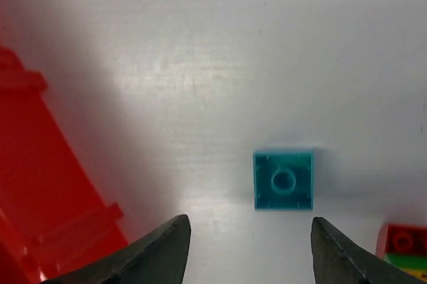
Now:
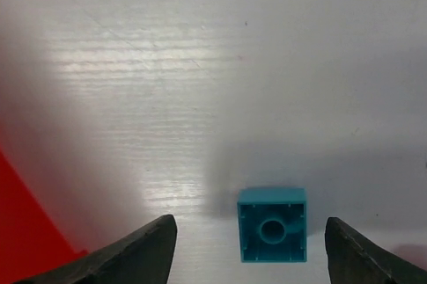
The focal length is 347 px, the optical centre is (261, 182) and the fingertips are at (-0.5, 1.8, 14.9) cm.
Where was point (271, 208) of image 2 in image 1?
[282, 161]
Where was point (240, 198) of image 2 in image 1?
[256, 152]
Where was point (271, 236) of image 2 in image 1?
[282, 186]
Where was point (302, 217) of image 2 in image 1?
[309, 170]
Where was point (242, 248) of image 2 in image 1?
[256, 195]
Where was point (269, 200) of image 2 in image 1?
[281, 153]
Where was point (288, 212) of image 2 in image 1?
[297, 164]
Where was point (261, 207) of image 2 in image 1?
[273, 160]
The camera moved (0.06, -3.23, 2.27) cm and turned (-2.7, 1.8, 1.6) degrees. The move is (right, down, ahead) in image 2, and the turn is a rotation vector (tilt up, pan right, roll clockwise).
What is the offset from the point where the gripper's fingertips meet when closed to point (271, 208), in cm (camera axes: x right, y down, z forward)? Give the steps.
In image 1: (282, 161)
Lens distortion: small
Without the rotation = (282, 161) rotated by (2.7, -1.8, -1.6) degrees = (270, 144)
Parallax in y = 144 - 208 = -64 px
Pixels from centre = 144 - 182 = -38 px
Depth = (focal length * move down - pixels from centre * move ahead) / parallax = (347 * (-3.23) - (-38) * 2.27) / (-64) = (-1120.81 - (-86.26)) / (-64) = -1034.55 / (-64) = 16.2 cm
Right of the camera = (x - centre x) * depth / focal length = (271 - 261) * 16.2 / 347 = 0.5 cm
Down from the camera = (y - centre y) * depth / focal length = (208 - 182) * 16.2 / 347 = 1.2 cm
From the fingertips = (right, down, depth) - fingertips = (0.5, 1.2, 16.2) - (-0.5, 1.8, 14.9) = (1.0, -0.6, 1.3) cm
Between the fingers? maybe
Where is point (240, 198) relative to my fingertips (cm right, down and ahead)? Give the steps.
In image 1: (256, 152)
Lens distortion: small
Without the rotation = (256, 152) rotated by (2.7, -1.8, -1.6) degrees = (244, 136)
Parallax in y = 136 - 198 = -62 px
Pixels from centre = 136 - 182 = -46 px
Depth = (focal length * move down - pixels from centre * move ahead) / parallax = (347 * (-3.23) - (-46) * 2.27) / (-62) = (-1120.81 - (-104.42)) / (-62) = -1016.39 / (-62) = 16.4 cm
Right of the camera = (x - centre x) * depth / focal length = (240 - 261) * 16.4 / 347 = -1.0 cm
Down from the camera = (y - centre y) * depth / focal length = (198 - 182) * 16.4 / 347 = 0.8 cm
From the fingertips = (right, down, depth) - fingertips = (-1.0, 0.8, 16.4) - (-0.5, 1.8, 14.9) = (-0.5, -1.0, 1.5) cm
Between the fingers? no
